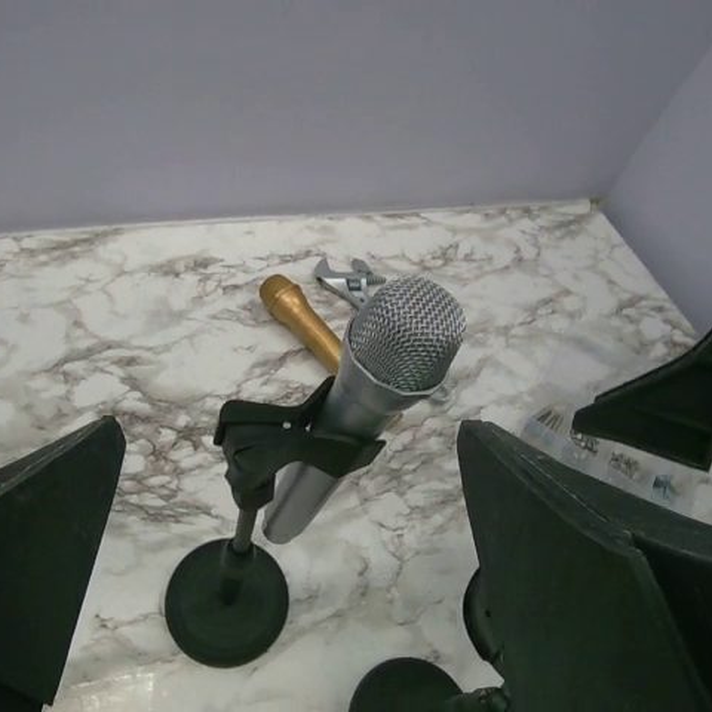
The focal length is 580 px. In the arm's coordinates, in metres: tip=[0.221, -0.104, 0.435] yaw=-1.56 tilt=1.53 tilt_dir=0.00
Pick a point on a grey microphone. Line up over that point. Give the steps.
Grey microphone: at (405, 334)
Spot straight below the gripper: (221, 690)
Gap right in the image ~ 0.048 m
Gap up in the image ~ 0.073 m
Image right, in the arm's axes = (cos(yaw), sin(yaw)) = (cos(-1.56), sin(-1.56)) = (0.011, -1.000)
Image up, in the arm's axes = (-sin(yaw), cos(yaw)) = (1.000, 0.011)
Move = gap right * image right + gap up * image up = 0.048 * (0.011, -1.000) + 0.073 * (1.000, 0.011) = (0.074, -0.047) m
Goal = tip + move = (0.221, -0.104) + (0.074, -0.047) = (0.295, -0.151) m
Distance to move = sqrt(0.074**2 + (-0.047)**2) = 0.088 m
Lined up to begin with (within 0.02 m)? 0.088 >= 0.02, so no
